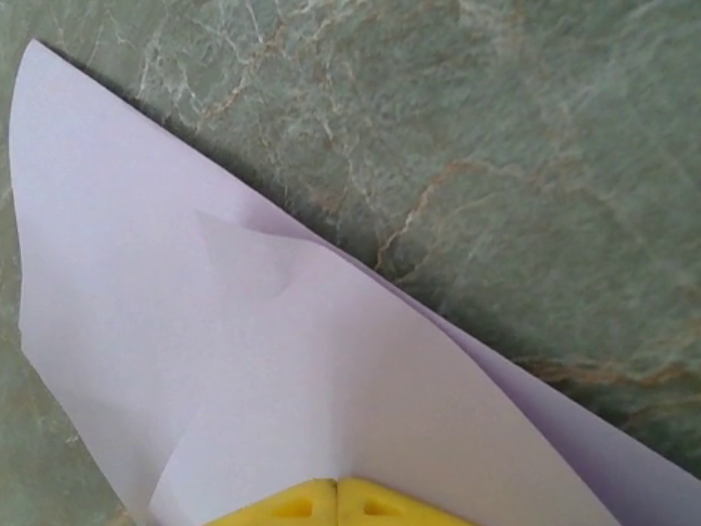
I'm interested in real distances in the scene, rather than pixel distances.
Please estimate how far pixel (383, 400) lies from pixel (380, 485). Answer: 1.3 cm
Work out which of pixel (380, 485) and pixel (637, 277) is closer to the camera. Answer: pixel (637, 277)
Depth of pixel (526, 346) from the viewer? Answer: 7.0 cm
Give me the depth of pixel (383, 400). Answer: 8.4 cm
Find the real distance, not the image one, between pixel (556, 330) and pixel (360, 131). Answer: 3.9 cm
